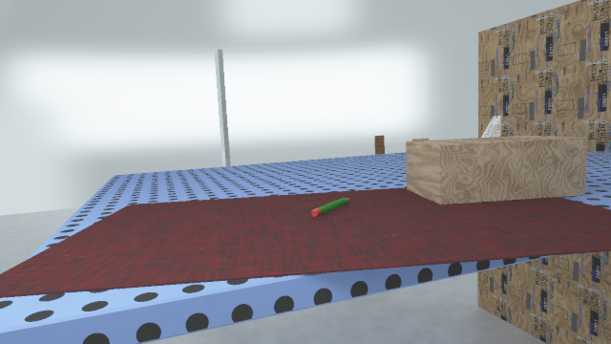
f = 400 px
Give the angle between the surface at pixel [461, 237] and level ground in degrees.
0

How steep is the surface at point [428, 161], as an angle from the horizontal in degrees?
90

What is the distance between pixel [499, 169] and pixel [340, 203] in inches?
8

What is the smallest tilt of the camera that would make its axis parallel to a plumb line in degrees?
83

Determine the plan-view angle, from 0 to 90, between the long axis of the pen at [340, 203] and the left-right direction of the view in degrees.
59

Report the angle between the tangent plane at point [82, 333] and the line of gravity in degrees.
0

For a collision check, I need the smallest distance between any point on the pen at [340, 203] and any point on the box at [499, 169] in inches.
4

